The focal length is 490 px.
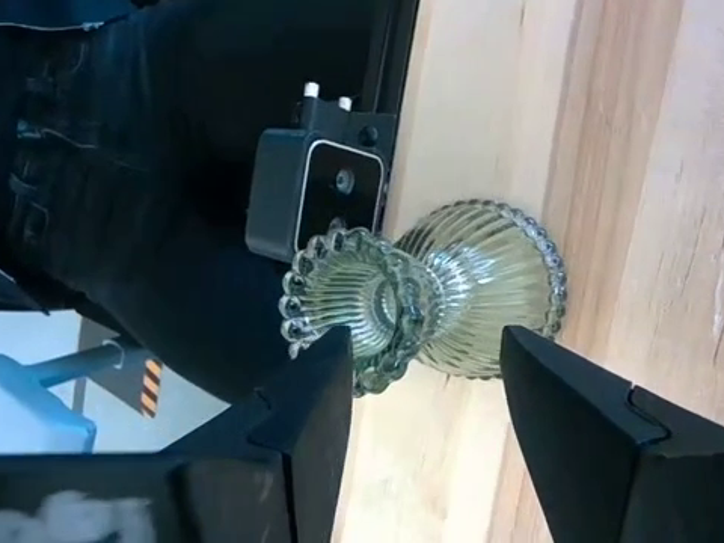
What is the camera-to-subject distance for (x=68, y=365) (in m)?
0.646

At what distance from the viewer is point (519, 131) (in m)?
0.177

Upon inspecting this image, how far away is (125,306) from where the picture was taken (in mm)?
570

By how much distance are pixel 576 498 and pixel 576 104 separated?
0.452ft

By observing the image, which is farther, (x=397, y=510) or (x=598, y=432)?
(x=397, y=510)

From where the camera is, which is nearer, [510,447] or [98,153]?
[510,447]

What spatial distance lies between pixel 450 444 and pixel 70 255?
20.64 inches

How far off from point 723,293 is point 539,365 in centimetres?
10.0

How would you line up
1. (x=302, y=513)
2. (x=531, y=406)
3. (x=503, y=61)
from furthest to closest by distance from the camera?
(x=503, y=61) > (x=531, y=406) > (x=302, y=513)

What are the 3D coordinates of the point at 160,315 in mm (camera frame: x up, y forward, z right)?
(-49, 549, -219)

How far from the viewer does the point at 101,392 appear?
173.5 cm

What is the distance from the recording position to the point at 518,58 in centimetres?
17.6

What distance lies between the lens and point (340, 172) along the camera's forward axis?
0.583 feet

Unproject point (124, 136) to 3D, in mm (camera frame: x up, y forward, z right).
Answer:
(138, 513, -242)

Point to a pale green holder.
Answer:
[432,294]

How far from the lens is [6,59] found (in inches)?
20.10

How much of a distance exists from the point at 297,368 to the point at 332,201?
104 millimetres

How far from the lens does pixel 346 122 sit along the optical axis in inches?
7.31
